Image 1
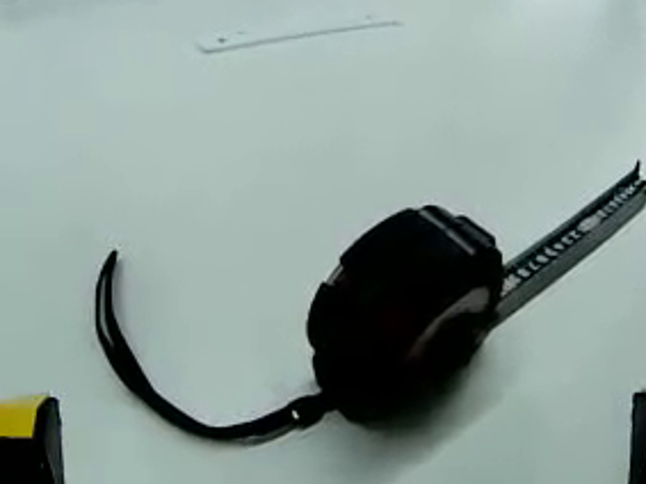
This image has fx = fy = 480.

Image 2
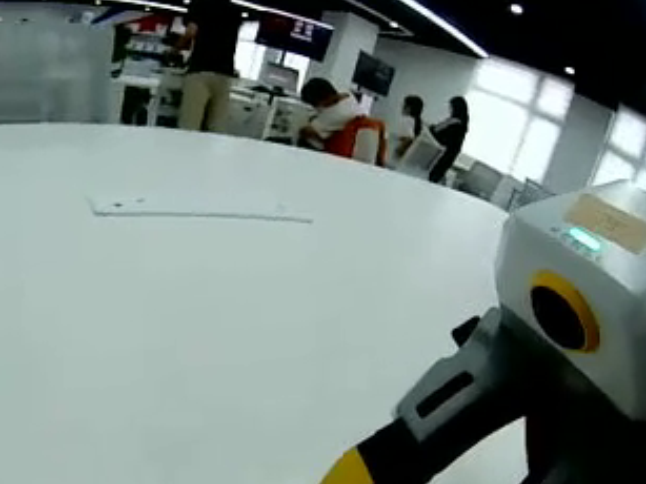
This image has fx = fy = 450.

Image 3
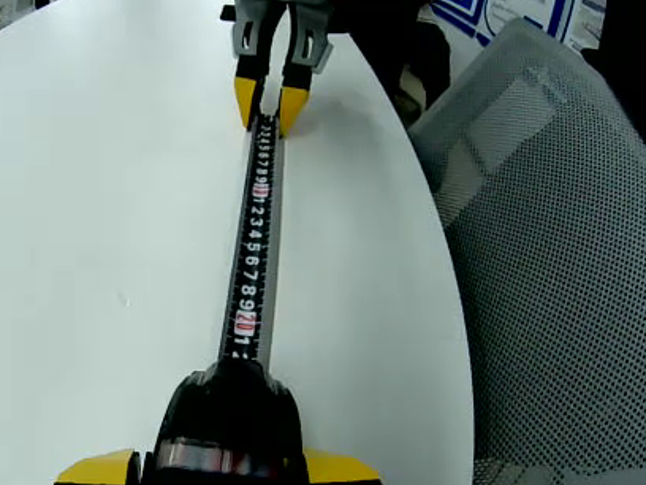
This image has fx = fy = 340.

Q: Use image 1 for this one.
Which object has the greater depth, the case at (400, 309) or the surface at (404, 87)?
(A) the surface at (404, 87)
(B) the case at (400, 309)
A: A
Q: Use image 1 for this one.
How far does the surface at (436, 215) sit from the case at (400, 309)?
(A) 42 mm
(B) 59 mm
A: A
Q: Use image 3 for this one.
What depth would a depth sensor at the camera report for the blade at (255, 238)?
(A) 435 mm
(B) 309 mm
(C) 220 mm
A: C
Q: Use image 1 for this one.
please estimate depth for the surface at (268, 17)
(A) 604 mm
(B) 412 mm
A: A
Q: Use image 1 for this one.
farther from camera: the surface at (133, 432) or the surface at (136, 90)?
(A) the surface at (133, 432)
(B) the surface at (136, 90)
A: B
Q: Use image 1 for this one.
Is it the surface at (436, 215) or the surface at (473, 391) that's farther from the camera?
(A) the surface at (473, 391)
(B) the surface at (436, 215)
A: A
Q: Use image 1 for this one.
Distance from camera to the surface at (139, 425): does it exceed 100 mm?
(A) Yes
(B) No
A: A
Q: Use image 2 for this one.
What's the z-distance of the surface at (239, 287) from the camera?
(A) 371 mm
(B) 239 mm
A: A
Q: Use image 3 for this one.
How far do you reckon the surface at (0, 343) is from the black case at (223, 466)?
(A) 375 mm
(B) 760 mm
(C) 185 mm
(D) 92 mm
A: C
